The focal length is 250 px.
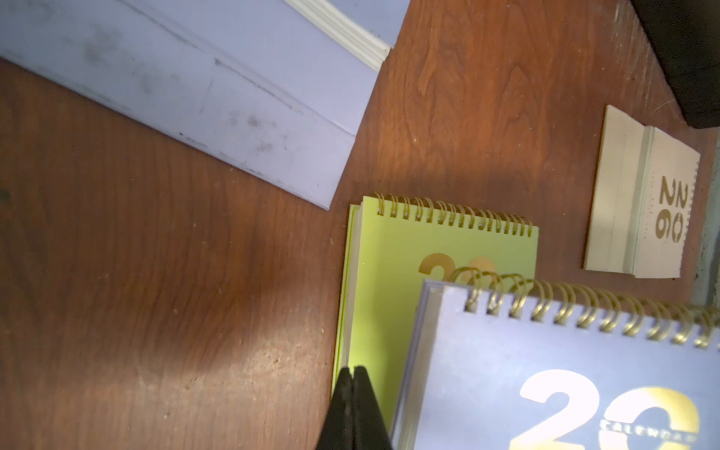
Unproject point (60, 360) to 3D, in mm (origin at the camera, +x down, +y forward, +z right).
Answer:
(48, 96, -113)

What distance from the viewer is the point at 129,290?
10.3cm

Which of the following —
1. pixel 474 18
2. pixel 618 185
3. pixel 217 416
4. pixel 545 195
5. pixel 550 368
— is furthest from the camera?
pixel 618 185

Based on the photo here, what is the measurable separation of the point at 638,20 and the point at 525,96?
0.201 meters

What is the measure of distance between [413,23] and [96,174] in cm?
17.3

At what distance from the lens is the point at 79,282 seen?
0.097m

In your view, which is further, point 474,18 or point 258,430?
point 474,18

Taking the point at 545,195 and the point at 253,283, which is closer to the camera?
the point at 253,283

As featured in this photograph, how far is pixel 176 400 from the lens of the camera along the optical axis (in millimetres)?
113

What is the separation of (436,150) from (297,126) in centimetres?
9.0

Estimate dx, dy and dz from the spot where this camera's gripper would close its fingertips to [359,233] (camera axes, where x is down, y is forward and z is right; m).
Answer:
(-0.047, 0.035, 0.002)

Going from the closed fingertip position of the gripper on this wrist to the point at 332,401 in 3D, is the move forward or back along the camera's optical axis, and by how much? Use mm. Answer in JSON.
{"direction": "back", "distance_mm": 22}

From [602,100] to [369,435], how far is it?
33.8 centimetres

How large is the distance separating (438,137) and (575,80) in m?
0.166

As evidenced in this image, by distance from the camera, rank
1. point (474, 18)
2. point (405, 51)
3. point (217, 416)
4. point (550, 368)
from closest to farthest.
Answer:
point (550, 368)
point (217, 416)
point (405, 51)
point (474, 18)

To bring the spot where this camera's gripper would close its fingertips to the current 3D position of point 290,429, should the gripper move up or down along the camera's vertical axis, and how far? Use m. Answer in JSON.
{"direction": "down", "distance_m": 0.052}

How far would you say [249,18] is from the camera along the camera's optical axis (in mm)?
113

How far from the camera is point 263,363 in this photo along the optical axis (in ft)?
0.418

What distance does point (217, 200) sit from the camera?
0.114m

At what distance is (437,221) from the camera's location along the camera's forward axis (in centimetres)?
14.5

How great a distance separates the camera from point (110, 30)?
95mm

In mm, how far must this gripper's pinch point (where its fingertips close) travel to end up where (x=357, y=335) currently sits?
35

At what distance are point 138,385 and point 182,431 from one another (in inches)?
1.14

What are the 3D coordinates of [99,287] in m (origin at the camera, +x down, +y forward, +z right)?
(0.022, 0.099, -0.101)

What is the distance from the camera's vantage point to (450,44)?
0.531 ft

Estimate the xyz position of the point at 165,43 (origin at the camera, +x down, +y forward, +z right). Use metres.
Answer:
(-0.070, 0.101, -0.077)

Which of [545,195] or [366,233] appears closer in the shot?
[366,233]
